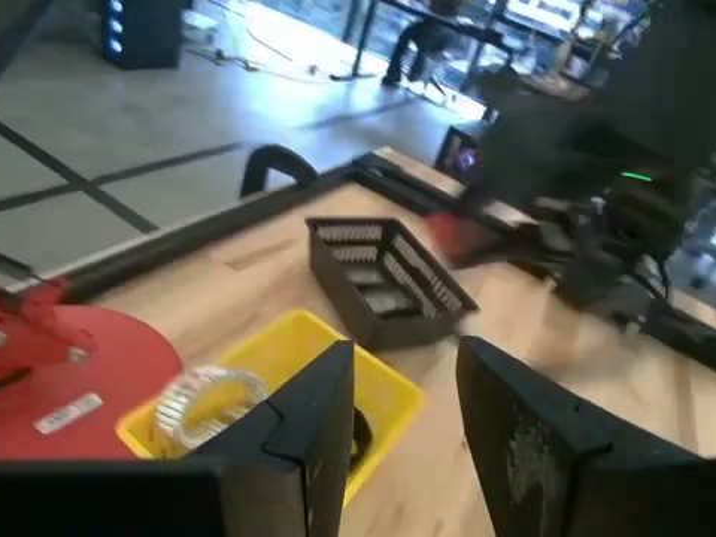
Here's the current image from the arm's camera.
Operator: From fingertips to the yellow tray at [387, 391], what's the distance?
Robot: 23.3 centimeters
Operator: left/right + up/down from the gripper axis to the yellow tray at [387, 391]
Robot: 0.3 centimeters right; 13.5 centimeters down
